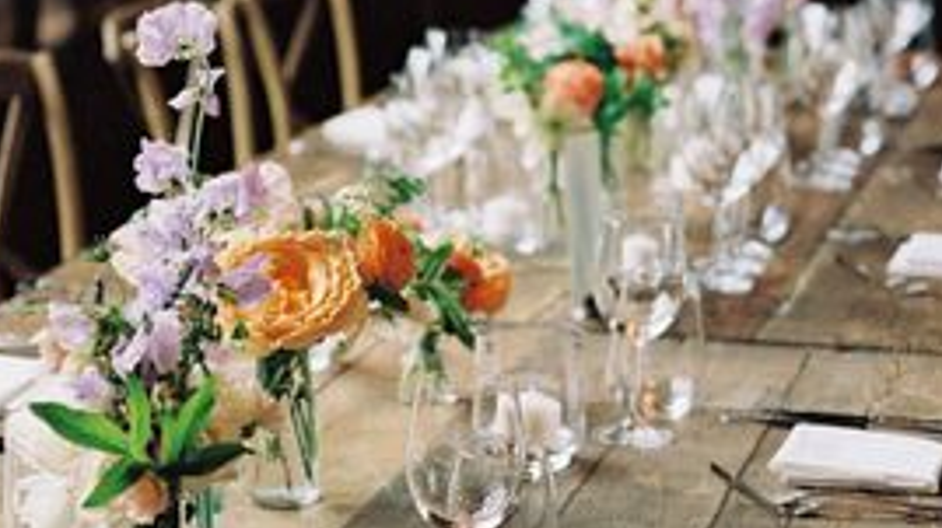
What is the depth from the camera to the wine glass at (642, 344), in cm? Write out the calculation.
Opposite edges: (640, 209), (651, 450)
Physical size parallel to the image plane ≈ 25.8 cm
Apparent size = √((651 − 640)² + (450 − 209)²) = 241 px
Focal length ≈ 2820 px
Distance = focal length × physical size ÷ apparent size = 2820 × 25.8 ÷ 241 = 301.9 cm
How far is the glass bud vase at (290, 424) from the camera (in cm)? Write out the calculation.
Opposite edges: (288, 353), (288, 511)
Physical size parallel to the image plane ≈ 15.5 cm
Apparent size = 511 − 353 = 158 px
Distance = focal length × physical size ÷ apparent size = 2820 × 15.5 ÷ 158 = 276.6 cm
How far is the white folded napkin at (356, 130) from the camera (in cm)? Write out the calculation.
Opposite edges: (318, 132), (385, 132)
Physical size parallel to the image plane ≈ 11.1 cm
Apparent size = 385 − 318 = 67 px
Distance = focal length × physical size ÷ apparent size = 2820 × 11.1 ÷ 67 = 467.2 cm
